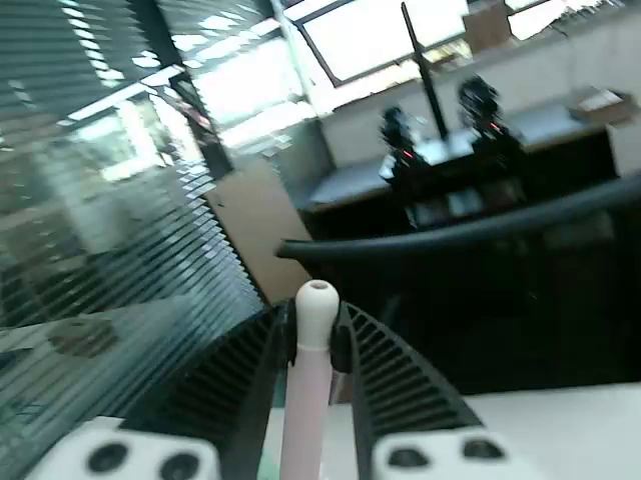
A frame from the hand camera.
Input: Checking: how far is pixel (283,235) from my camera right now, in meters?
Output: Approximately 1.495 meters.
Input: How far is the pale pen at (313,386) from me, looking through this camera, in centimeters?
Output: Close to 13.6 centimeters.
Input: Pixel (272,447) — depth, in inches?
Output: Its depth is about 23.1 inches.
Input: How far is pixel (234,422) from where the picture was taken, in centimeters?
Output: Looks like 8.5 centimeters.
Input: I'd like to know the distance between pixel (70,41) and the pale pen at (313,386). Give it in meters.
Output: 1.196 meters or so.
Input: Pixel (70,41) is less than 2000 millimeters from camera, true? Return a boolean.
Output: True
